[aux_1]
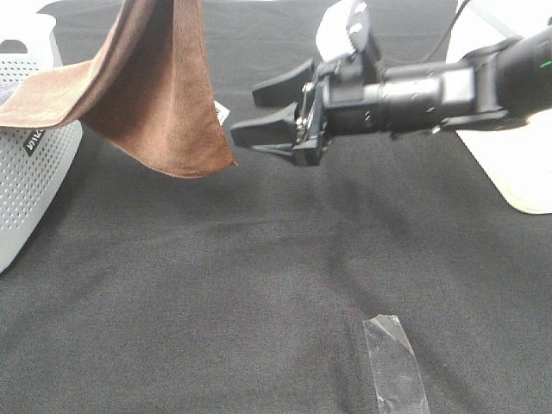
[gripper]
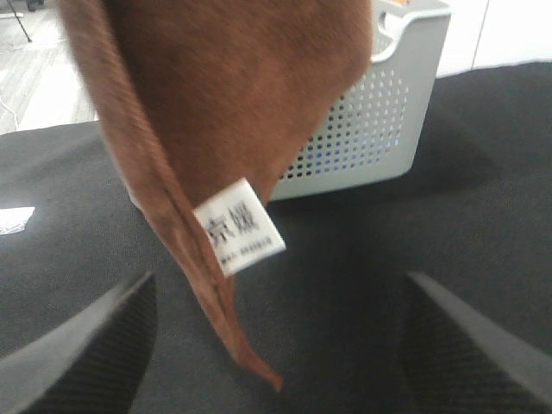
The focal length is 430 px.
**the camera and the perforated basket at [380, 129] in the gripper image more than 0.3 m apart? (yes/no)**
Yes

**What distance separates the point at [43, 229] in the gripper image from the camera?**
0.418 m

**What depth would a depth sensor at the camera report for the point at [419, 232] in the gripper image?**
0.405 m

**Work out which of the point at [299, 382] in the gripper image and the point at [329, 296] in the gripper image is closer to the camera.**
The point at [299, 382] in the gripper image

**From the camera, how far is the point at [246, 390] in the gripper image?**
0.286 m

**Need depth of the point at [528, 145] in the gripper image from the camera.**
0.527 m

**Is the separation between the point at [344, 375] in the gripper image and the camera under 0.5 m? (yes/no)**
Yes

